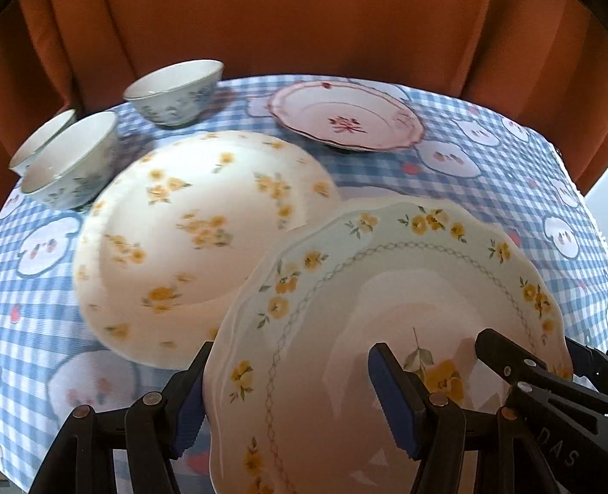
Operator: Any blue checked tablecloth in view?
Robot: Yep
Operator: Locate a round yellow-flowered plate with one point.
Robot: (198, 234)
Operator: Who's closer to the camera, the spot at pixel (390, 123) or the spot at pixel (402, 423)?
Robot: The spot at pixel (402, 423)
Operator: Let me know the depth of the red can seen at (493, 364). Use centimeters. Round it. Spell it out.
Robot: Not in the image
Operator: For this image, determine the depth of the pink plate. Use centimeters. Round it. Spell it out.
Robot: Thirty-one centimetres
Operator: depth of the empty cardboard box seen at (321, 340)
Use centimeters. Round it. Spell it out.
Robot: No empty cardboard box in this image
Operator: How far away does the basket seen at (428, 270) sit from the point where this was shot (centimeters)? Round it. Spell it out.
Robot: Not in this picture
